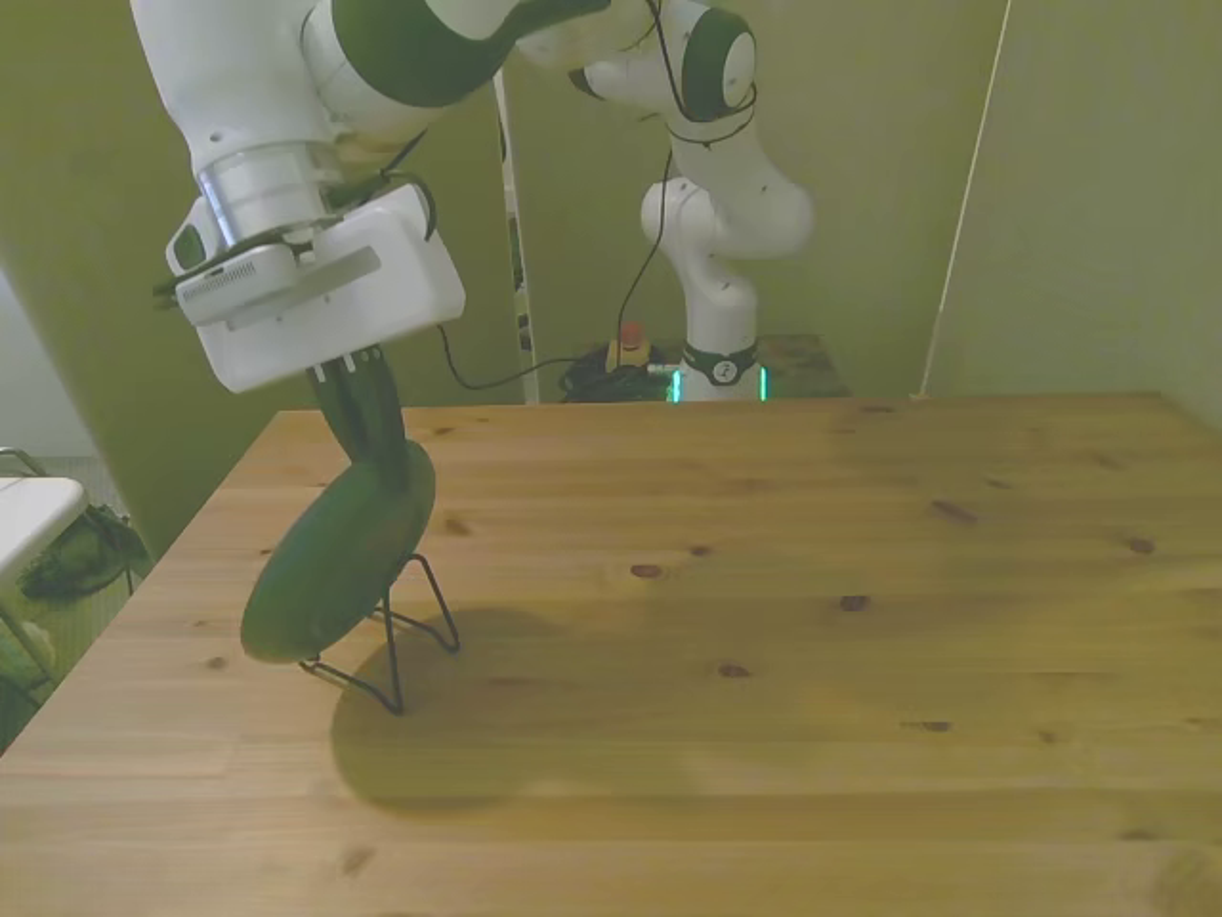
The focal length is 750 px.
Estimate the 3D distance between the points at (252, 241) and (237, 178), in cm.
3.8
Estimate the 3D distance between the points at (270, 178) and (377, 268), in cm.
7.8
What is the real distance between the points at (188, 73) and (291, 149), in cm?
6.4
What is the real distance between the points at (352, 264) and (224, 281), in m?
0.099
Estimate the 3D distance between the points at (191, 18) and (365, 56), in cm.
9.3
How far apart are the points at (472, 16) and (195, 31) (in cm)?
15.3
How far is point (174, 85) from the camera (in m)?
0.425
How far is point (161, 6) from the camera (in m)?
0.414
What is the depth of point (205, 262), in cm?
47.6
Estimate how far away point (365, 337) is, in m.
0.464
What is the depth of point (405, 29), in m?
0.418
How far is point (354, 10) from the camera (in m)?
0.417
